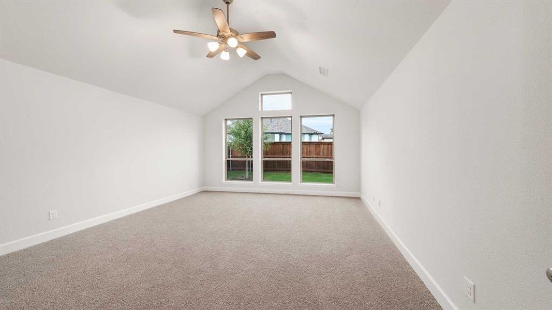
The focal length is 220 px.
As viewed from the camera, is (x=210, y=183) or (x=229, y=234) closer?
(x=229, y=234)

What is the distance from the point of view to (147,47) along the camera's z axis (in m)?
3.28

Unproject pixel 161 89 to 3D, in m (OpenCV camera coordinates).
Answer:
(-2.28, -1.31, 4.39)

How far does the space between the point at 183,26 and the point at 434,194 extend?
12.1 feet

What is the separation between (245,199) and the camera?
17.5ft

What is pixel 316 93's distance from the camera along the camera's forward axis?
230 inches

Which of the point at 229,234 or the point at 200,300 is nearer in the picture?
the point at 200,300

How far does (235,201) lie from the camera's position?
516cm

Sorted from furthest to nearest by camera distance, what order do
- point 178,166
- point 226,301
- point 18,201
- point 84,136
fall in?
point 178,166
point 84,136
point 18,201
point 226,301

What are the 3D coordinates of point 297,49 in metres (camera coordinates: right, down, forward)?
(0.37, -1.78, 3.72)

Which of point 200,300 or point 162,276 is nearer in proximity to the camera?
point 200,300

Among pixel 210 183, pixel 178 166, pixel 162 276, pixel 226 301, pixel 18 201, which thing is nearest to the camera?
pixel 226 301

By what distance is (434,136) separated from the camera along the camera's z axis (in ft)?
5.83

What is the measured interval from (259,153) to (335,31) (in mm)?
4152

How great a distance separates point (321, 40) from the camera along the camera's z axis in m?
2.94

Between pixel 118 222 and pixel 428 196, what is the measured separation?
4.35 metres

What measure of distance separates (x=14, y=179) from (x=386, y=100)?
15.9 ft

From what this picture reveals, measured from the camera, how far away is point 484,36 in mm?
1234

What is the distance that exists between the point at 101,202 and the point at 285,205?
331 cm

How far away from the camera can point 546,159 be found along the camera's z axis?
2.93 ft

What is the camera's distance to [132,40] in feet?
10.0

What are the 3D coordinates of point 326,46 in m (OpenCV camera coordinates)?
(0.70, -1.49, 3.03)

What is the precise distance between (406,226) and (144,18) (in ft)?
13.1
